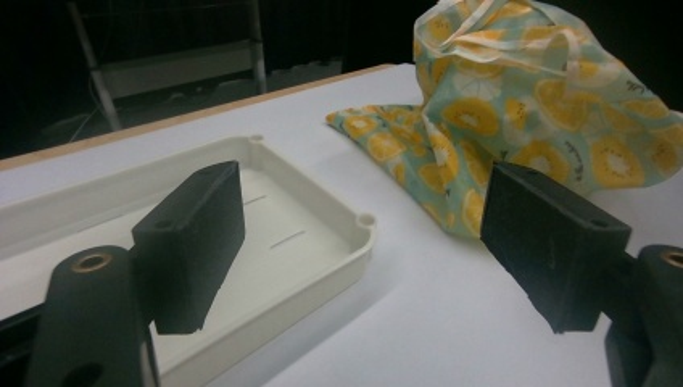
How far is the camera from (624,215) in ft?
1.16

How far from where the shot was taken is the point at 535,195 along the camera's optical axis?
8.4 cm

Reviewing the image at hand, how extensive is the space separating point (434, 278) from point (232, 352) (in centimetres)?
15.8

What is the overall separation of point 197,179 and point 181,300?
0.108ft

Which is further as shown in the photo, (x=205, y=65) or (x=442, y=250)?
(x=205, y=65)

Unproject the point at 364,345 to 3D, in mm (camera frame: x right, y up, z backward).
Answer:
(15, -100, -229)

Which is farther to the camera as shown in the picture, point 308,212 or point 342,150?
point 342,150

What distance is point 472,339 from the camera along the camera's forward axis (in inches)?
9.33

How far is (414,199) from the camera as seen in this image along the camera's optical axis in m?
0.36

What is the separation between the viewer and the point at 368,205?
347 millimetres

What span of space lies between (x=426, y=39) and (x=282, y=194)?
0.644 ft

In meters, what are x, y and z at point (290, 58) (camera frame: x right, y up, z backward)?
(-0.379, 1.006, -2.603)

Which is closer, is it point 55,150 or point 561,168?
point 561,168

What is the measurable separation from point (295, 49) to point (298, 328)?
2639 millimetres

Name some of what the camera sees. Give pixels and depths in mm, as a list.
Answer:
- tray (366, 221): 274 mm
- bag (522, 121): 278 mm

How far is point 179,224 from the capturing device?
7.1 cm

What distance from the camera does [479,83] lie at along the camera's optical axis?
0.28 m

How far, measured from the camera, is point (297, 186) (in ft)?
1.09
